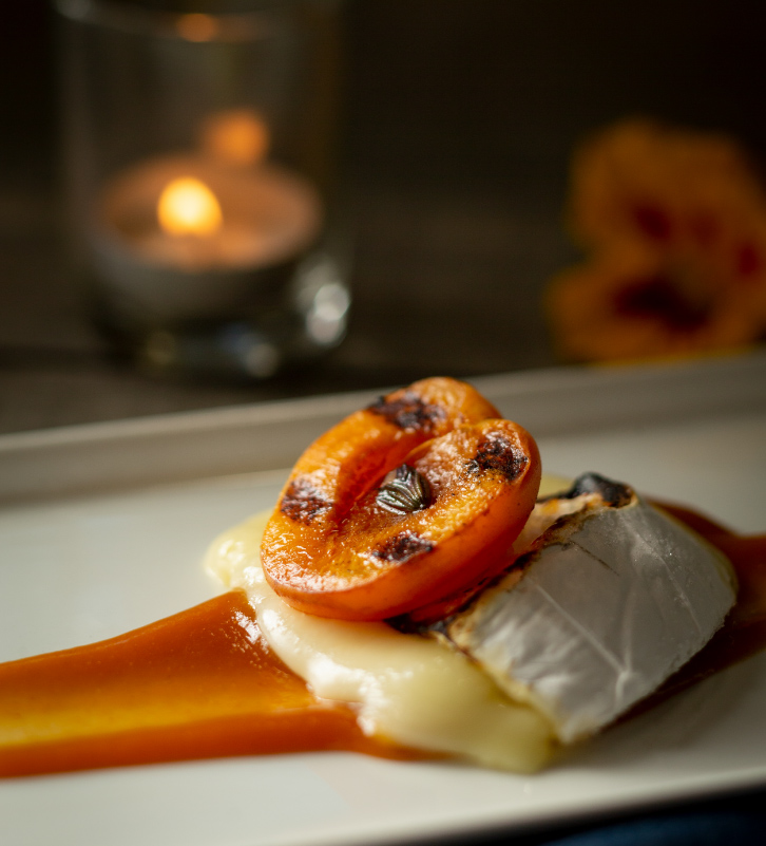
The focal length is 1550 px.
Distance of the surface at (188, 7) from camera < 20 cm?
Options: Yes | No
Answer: No
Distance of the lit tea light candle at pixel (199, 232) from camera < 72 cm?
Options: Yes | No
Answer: Yes
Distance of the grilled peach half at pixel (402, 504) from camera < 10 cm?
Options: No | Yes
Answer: No
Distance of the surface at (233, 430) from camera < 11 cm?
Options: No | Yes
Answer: No
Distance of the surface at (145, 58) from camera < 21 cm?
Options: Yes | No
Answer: No
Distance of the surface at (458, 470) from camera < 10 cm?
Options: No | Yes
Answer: No
